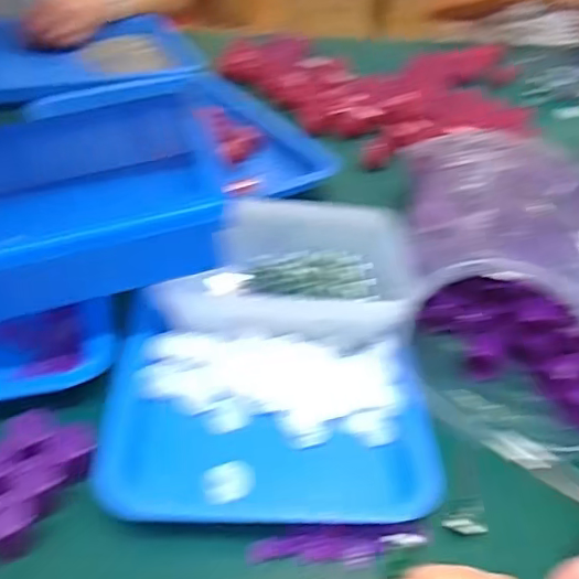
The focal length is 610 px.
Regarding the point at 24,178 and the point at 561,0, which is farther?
the point at 561,0

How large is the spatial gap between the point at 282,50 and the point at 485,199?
666 mm

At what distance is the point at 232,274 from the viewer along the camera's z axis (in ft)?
1.758

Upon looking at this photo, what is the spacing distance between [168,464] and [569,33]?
48.34 inches

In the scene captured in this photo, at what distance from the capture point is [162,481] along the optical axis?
410 mm

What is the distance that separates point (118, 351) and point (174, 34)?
2.489 feet

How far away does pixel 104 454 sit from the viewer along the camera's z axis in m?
0.407

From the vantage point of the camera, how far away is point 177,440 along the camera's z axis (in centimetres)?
43.7

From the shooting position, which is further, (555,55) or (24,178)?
(555,55)

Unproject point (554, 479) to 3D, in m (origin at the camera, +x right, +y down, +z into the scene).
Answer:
(0.194, 0.139, 0.448)

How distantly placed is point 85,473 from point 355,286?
267 mm

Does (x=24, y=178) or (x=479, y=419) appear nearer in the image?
(x=479, y=419)

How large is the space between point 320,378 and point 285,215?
181 millimetres

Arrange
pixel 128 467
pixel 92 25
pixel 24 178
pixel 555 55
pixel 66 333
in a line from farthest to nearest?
1. pixel 555 55
2. pixel 92 25
3. pixel 24 178
4. pixel 66 333
5. pixel 128 467

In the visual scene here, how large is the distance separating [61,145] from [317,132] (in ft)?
1.183

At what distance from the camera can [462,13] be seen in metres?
1.349

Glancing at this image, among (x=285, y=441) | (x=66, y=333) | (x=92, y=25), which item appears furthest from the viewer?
(x=92, y=25)

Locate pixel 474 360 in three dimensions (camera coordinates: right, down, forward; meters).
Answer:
(0.162, 0.062, 0.536)

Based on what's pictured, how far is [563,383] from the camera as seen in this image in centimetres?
50.3

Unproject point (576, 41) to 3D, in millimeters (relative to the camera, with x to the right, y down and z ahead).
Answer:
(583, -505, 1245)

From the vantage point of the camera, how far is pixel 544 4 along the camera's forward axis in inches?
49.21

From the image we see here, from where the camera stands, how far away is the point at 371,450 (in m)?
0.449

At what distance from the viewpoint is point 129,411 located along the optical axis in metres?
0.440
